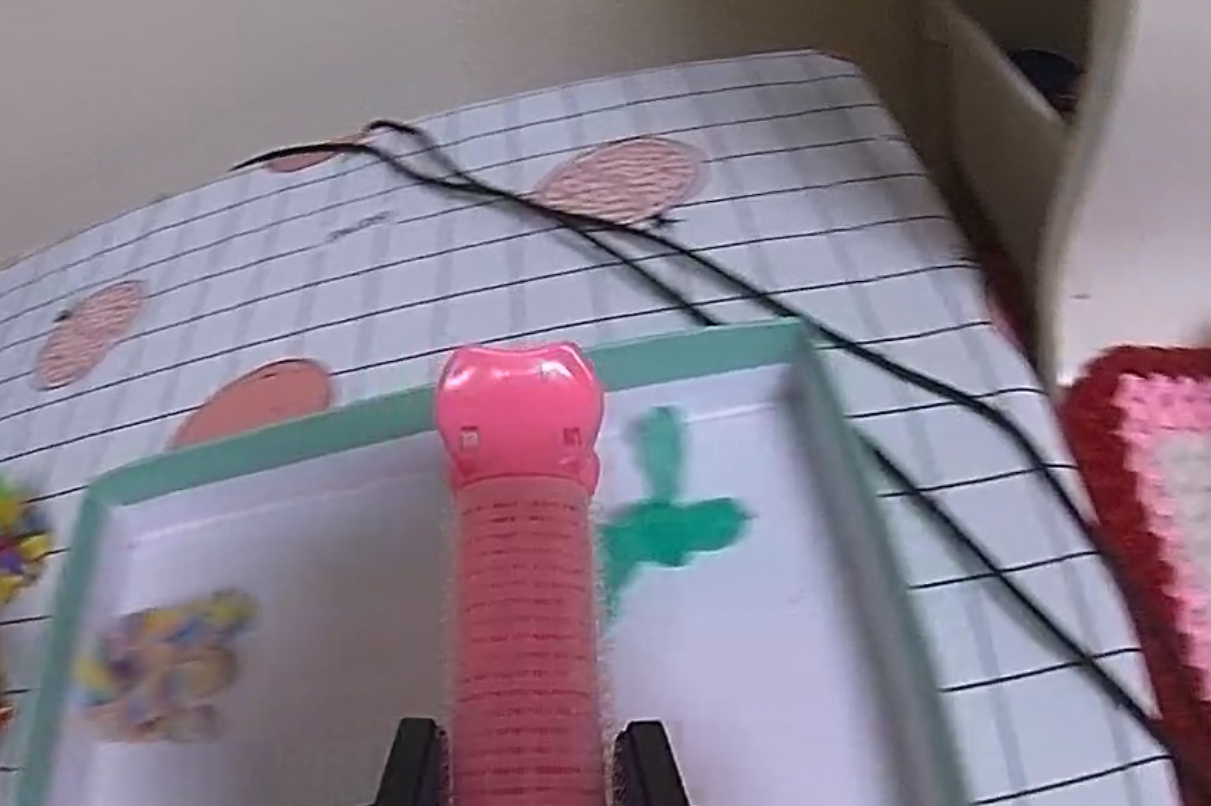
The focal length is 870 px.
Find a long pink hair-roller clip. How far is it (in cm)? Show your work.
Location: (528, 639)
Edges: (451, 688), (602, 686)
Apparent size = sqrt((602 - 451)^2 + (688 - 686)^2) = 151 px
Physical size: about 2.1 cm
Distance from the camera = focal length * physical size / apparent size = 870 * 2.1 / 151 = 12.1 cm
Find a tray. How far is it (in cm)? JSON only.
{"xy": [859, 514], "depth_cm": 19.7}
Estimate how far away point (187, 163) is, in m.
0.50
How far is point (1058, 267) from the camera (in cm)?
20.8
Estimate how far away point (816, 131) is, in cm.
32.1
